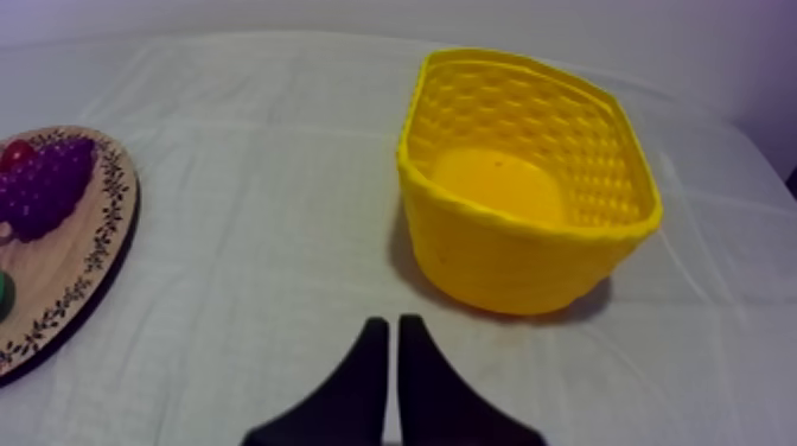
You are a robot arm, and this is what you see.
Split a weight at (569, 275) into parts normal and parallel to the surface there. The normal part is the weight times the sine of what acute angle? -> 8 deg.
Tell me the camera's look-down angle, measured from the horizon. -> 46 deg.
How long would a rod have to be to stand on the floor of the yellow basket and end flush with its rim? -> 10cm.
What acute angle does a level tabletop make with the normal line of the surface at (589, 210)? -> 17 deg.
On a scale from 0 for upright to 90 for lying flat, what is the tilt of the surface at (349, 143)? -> 90 deg.
